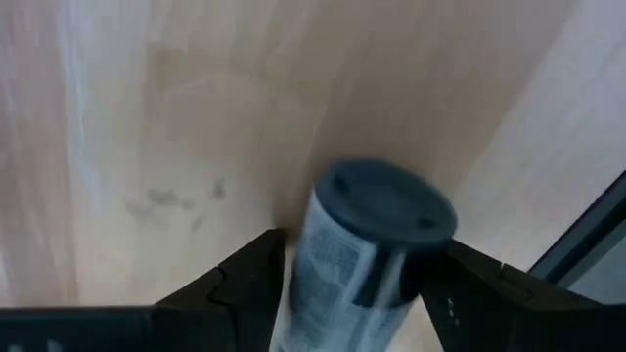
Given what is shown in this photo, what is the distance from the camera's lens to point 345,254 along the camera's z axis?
3.07 inches

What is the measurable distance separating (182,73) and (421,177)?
7.7 cm

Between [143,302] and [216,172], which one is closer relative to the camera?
[216,172]

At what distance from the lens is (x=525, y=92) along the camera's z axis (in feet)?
0.29

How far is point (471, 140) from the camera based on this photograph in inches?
3.79

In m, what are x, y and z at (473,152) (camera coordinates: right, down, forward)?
(0.049, -0.008, 0.098)

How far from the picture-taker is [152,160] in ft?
0.32

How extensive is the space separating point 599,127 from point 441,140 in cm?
4.7

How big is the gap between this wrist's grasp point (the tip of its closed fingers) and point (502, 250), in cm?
6.1

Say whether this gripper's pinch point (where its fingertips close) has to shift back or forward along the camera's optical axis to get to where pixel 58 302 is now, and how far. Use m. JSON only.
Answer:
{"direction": "forward", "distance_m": 0.018}

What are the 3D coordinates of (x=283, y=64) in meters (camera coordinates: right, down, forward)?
(-0.009, -0.031, 0.084)

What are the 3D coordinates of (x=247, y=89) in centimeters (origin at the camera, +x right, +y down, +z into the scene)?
(-1.9, -2.5, 8.7)

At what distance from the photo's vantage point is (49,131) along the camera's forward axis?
92 millimetres

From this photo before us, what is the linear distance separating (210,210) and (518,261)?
0.383 feet

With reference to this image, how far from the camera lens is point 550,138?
0.316 ft

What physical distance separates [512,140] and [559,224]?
4.2cm

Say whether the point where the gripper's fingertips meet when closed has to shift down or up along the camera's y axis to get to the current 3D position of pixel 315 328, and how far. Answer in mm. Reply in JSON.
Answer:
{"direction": "down", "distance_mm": 23}

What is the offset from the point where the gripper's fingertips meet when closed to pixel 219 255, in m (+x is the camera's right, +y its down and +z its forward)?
(-0.046, 0.009, 0.008)

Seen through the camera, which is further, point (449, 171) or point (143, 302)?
point (143, 302)

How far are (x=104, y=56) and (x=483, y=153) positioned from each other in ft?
0.37

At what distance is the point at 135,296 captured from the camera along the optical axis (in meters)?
0.13

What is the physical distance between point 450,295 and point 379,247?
0.02 m

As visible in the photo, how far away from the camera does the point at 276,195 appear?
0.10 meters

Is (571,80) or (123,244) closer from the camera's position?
(571,80)

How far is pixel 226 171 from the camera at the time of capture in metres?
0.10
